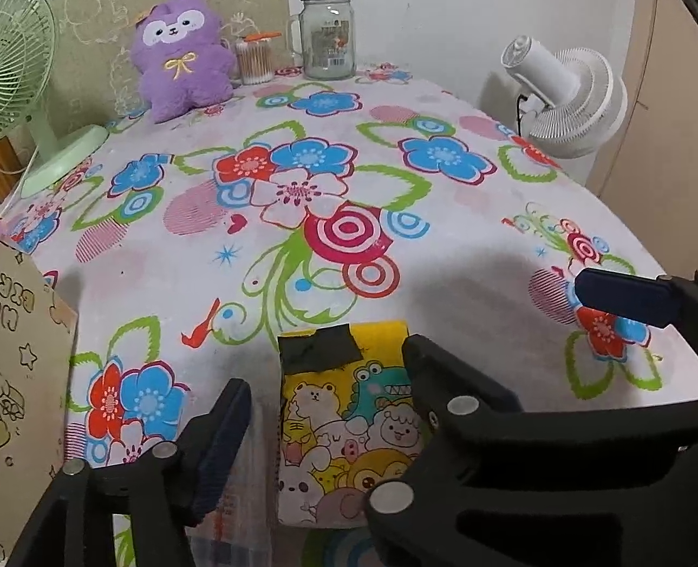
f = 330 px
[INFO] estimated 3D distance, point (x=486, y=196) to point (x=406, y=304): 119mm.
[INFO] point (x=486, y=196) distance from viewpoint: 223mm.
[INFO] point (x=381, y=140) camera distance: 277mm.
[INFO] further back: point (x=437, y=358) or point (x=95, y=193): Point (x=95, y=193).
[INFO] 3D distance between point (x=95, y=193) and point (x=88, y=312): 174mm.
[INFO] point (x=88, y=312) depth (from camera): 162mm.
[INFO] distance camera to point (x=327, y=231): 199mm.
